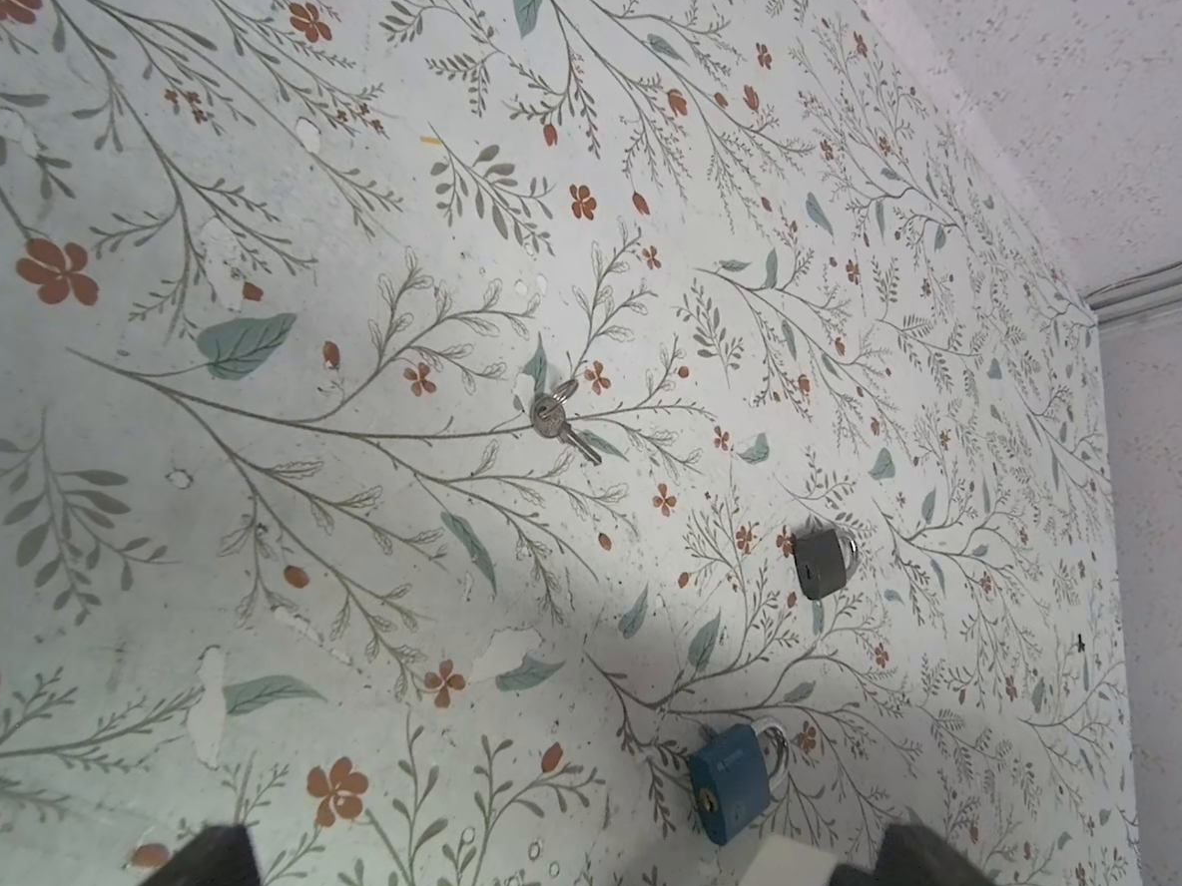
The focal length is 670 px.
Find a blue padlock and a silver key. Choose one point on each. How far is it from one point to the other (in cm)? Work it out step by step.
Blue padlock: pixel (733, 781), depth ≈ 29.5 cm
Silver key: pixel (546, 412), depth ≈ 28.2 cm
Offset across the image ≈ 17.2 cm
Depth offset = 29.5 − 28.2 = 1.3 cm
Straight-line distance = √(offset across the image² + depth offset²) = √(17.2² + 1.3²) = 17.2 cm
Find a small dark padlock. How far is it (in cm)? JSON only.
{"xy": [826, 549], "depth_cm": 36.9}
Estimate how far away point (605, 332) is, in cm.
31.1
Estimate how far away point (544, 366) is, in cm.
28.6
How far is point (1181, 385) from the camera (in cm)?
73.5
